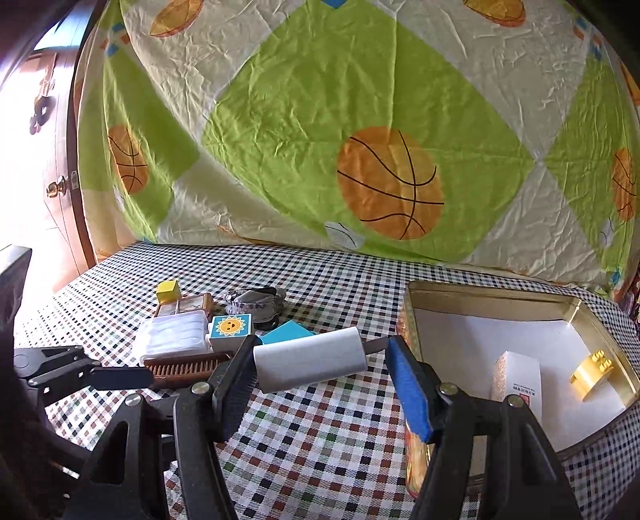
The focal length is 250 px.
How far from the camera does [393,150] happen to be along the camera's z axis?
286mm

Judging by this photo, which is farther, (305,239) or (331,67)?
(305,239)

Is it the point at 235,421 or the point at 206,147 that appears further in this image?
the point at 206,147

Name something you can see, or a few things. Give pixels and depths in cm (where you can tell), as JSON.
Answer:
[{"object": "open tin", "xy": [599, 319]}, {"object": "checked worktop", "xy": [320, 452], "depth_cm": 13.5}, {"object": "white block", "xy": [310, 362], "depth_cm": 9.7}]

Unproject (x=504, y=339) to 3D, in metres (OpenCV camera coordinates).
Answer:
(0.206, 0.072, 0.216)

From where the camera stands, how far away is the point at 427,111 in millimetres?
250

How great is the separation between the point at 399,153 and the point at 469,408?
0.310 meters

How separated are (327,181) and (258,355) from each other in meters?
0.282

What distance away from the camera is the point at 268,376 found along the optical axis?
0.093 metres

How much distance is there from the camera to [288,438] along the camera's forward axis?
14.4 cm

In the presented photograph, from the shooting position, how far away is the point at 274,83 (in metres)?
0.262

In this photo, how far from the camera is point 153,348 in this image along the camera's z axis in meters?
0.182

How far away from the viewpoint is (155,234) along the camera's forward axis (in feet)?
1.354

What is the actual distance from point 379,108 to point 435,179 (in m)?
0.122

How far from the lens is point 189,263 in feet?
1.243

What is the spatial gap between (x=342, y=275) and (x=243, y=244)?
202 mm

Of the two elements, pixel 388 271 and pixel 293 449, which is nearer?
pixel 293 449

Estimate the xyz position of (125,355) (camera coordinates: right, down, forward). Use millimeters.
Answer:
(-210, 85, 189)
